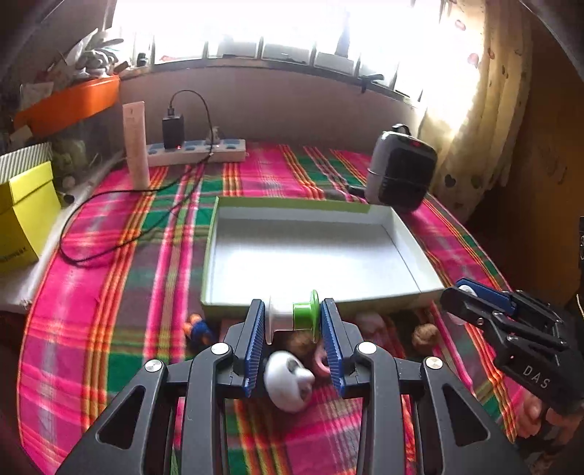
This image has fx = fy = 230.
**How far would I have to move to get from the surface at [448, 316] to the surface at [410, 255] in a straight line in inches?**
3.8 inches

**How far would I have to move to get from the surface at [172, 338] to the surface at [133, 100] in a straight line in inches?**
22.5 inches

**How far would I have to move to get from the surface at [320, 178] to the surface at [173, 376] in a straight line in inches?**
15.9 inches

